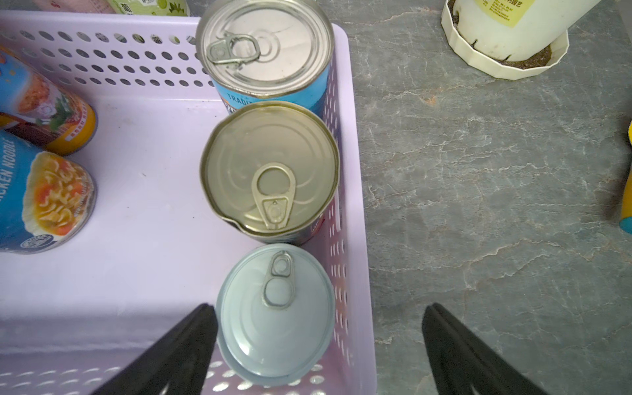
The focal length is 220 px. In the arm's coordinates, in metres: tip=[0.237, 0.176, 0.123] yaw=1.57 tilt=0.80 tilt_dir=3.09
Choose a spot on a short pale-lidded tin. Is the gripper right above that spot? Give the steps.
Short pale-lidded tin: at (277, 314)
Going straight down, the gripper lands at: (314, 305)
Gap right in the picture ≈ -0.023 m
Gap up in the picture ≈ -0.005 m
Picture right, in the arm's axes = (cos(yaw), sin(yaw)) = (cos(1.57), sin(1.57)) = (0.001, 1.000)
Picture up, in the arm's axes = (-sin(yaw), cos(yaw)) = (-1.000, 0.001)
Move = gap right × picture right + gap up × picture up = -0.023 × (0.001, 1.000) + (-0.005) × (-1.000, 0.001) = (0.005, -0.023) m
New position = tip + move = (0.237, 0.176) + (0.005, -0.023) = (0.242, 0.153) m
Distance to move = √(0.005² + (-0.023)²) = 0.024 m
Lined up (within 0.02 m)? 0.024 ≥ 0.02, so no
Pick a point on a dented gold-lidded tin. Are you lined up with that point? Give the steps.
Dented gold-lidded tin: at (270, 170)
Going straight down, the gripper lands at: (314, 305)
Gap right in the picture ≈ -0.026 m
Gap up in the picture ≈ 0.066 m
Picture right, in the arm's axes = (cos(yaw), sin(yaw)) = (cos(1.57), sin(1.57)) = (0.001, 1.000)
Picture up, in the arm's axes = (-sin(yaw), cos(yaw)) = (-1.000, 0.001)
Move = gap right × picture right + gap up × picture up = -0.026 × (0.001, 1.000) + 0.066 × (-1.000, 0.001) = (-0.066, -0.026) m
New position = tip + move = (0.237, 0.176) + (-0.066, -0.026) = (0.171, 0.150) m
Distance to move = √((-0.066)² + (-0.026)²) = 0.071 m
Lined up (within 0.02 m)? 0.071 ≥ 0.02, so no
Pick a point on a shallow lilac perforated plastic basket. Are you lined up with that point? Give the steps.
Shallow lilac perforated plastic basket: at (154, 274)
Going straight down, the gripper lands at: (314, 305)
Gap right in the picture ≈ -0.140 m
Gap up in the picture ≈ 0.016 m
Picture right, in the arm's axes = (cos(yaw), sin(yaw)) = (cos(1.57), sin(1.57)) = (0.001, 1.000)
Picture up, in the arm's axes = (-sin(yaw), cos(yaw)) = (-1.000, 0.001)
Move = gap right × picture right + gap up × picture up = -0.140 × (0.001, 1.000) + 0.016 × (-1.000, 0.001) = (-0.016, -0.140) m
New position = tip + move = (0.237, 0.176) + (-0.016, -0.140) = (0.221, 0.036) m
Distance to move = √((-0.016)² + (-0.140)²) = 0.141 m
Lined up (within 0.02 m)? 0.141 ≥ 0.02, so no
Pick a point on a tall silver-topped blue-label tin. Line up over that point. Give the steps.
Tall silver-topped blue-label tin: at (266, 48)
Going straight down, the gripper lands at: (314, 305)
Gap right in the picture ≈ -0.034 m
Gap up in the picture ≈ 0.142 m
Picture right, in the arm's axes = (cos(yaw), sin(yaw)) = (cos(1.57), sin(1.57)) = (0.001, 1.000)
Picture up, in the arm's axes = (-sin(yaw), cos(yaw)) = (-1.000, 0.001)
Move = gap right × picture right + gap up × picture up = -0.034 × (0.001, 1.000) + 0.142 × (-1.000, 0.001) = (-0.142, -0.034) m
New position = tip + move = (0.237, 0.176) + (-0.142, -0.034) = (0.095, 0.142) m
Distance to move = √((-0.142)² + (-0.034)²) = 0.146 m
Lined up before the move (within 0.02 m)? 0.146 ≥ 0.02, so no
